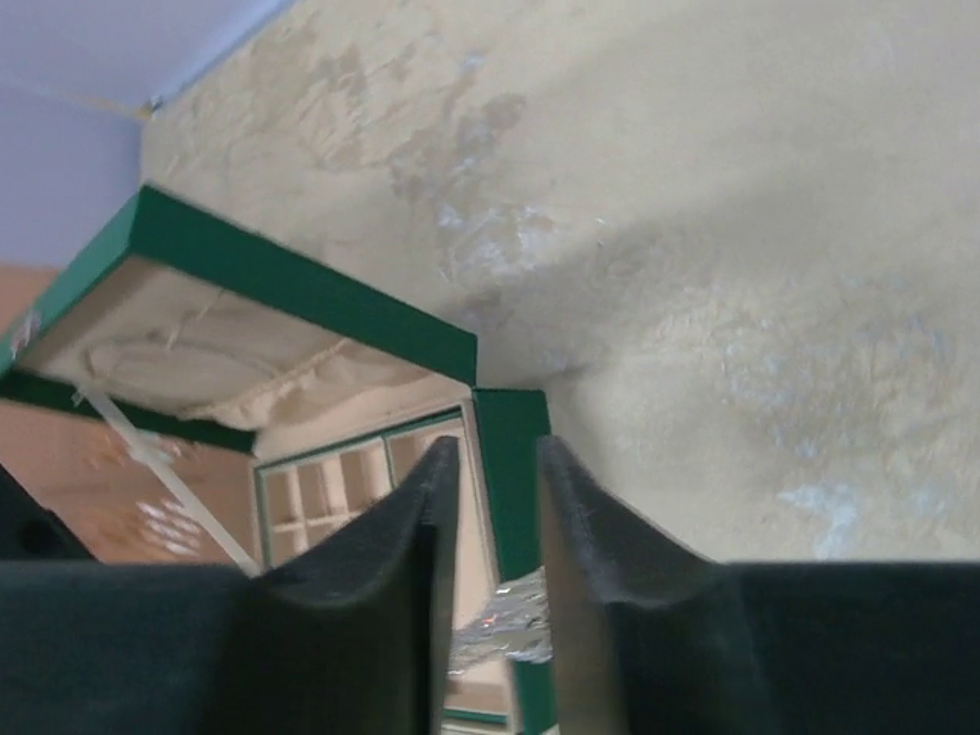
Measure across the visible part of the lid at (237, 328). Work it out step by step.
True span ≈ 19.3 cm
Edge pixels: (50, 286), (474, 382)
Span in the image = √((474 - 50)² + (382 - 286)²) = 435 px
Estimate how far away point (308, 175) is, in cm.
55.6
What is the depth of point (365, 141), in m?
0.505
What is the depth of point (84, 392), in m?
0.388
